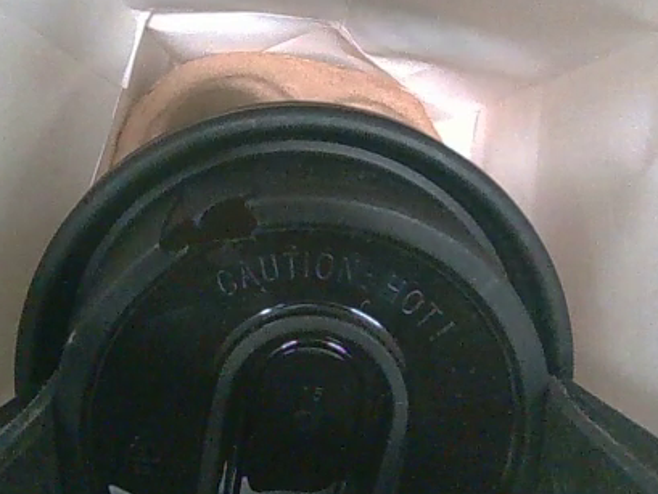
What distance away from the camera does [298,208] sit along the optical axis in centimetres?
7.8

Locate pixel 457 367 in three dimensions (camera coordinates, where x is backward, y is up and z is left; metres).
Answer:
(-0.088, -0.016, -0.017)

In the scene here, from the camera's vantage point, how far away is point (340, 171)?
8.6 cm

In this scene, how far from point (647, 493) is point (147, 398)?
2.33 inches

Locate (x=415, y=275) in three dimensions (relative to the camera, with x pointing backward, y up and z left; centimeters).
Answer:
(-8.3, -0.4, -1.1)

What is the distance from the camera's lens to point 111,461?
86 mm

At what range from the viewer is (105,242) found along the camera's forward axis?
3.57 inches

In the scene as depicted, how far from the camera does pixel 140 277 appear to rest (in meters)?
0.078

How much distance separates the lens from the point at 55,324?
0.305ft

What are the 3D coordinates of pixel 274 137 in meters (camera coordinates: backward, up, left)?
(-0.090, 0.016, 0.008)

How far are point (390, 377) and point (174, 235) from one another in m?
0.033

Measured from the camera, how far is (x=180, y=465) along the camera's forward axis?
87 mm

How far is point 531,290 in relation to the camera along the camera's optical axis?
0.330 ft

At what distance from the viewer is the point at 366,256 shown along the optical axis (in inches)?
3.20

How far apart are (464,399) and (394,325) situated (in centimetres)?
1.5

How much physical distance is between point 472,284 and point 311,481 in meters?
0.034

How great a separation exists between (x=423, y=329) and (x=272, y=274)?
0.022 metres

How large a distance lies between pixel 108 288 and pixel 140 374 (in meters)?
0.013
